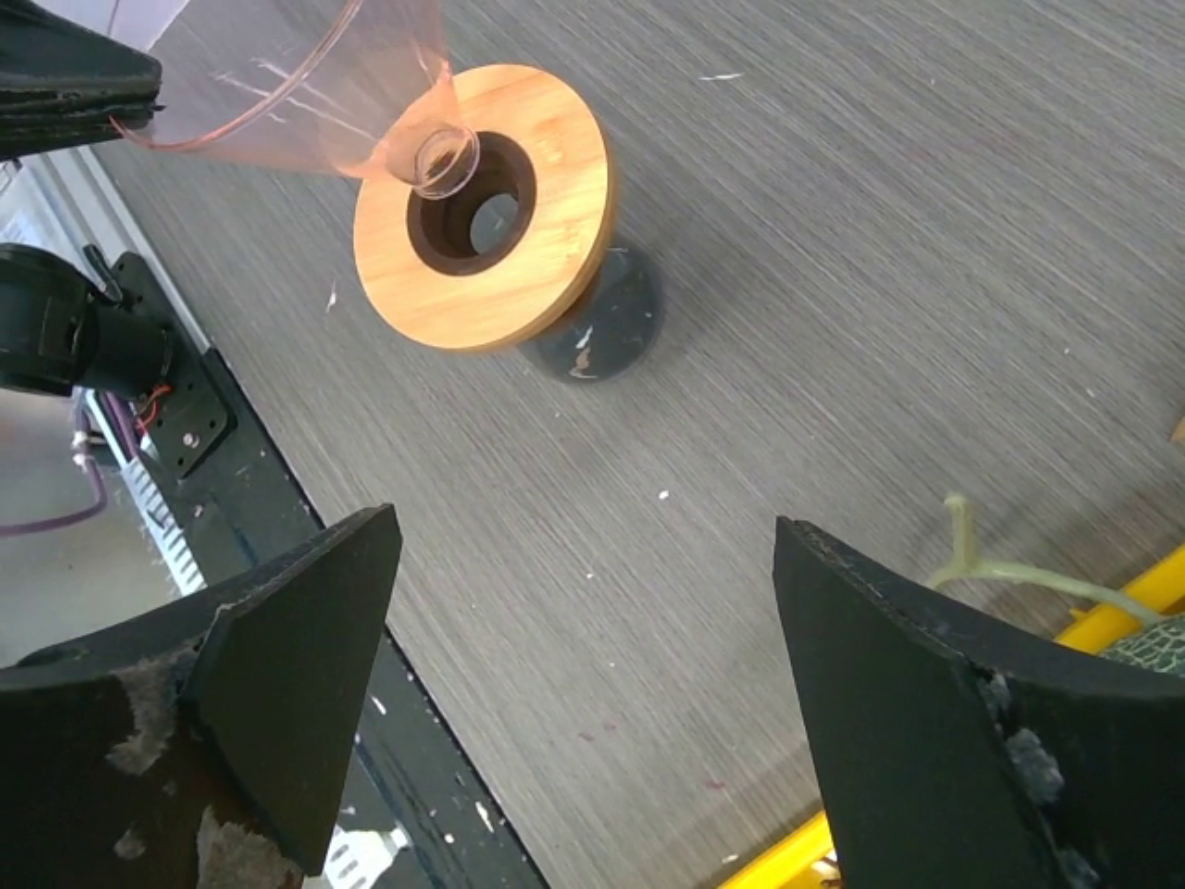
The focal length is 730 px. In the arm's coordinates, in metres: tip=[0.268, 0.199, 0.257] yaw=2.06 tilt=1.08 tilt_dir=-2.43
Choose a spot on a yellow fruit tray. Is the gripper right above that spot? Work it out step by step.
Yellow fruit tray: pixel (800, 862)
Going straight down, the gripper lands at: (769, 552)
Gap right in the picture ≈ 0.019 m
Gap up in the picture ≈ -0.124 m
Picture right, in the arm's axes = (cos(yaw), sin(yaw)) = (cos(2.06), sin(2.06)) = (-0.470, 0.883)
Picture up, in the arm's axes = (-sin(yaw), cos(yaw)) = (-0.883, -0.470)
Move = gap right × picture right + gap up × picture up = 0.019 × (-0.470, 0.883) + (-0.124) × (-0.883, -0.470) = (0.101, 0.075) m
New position = tip + move = (0.268, 0.199) + (0.101, 0.075) = (0.369, 0.274) m
Length of the move = √(0.101² + 0.075²) = 0.126 m
Lined up (within 0.02 m)? 0.126 ≥ 0.02, so no
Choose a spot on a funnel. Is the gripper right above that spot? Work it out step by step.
Funnel: pixel (367, 69)
Going straight down, the gripper lands at: (769, 552)
Gap right in the picture ≈ -0.070 m
Gap up in the picture ≈ 0.129 m
Picture right, in the arm's axes = (cos(yaw), sin(yaw)) = (cos(2.06), sin(2.06)) = (-0.470, 0.883)
Picture up, in the arm's axes = (-sin(yaw), cos(yaw)) = (-0.883, -0.470)
Move = gap right × picture right + gap up × picture up = -0.070 × (-0.470, 0.883) + 0.129 × (-0.883, -0.470) = (-0.081, -0.122) m
New position = tip + move = (0.268, 0.199) + (-0.081, -0.122) = (0.187, 0.077) m
Length of the move = √((-0.081)² + (-0.122)²) = 0.146 m
Lined up (within 0.02 m)? 0.146 ≥ 0.02, so no
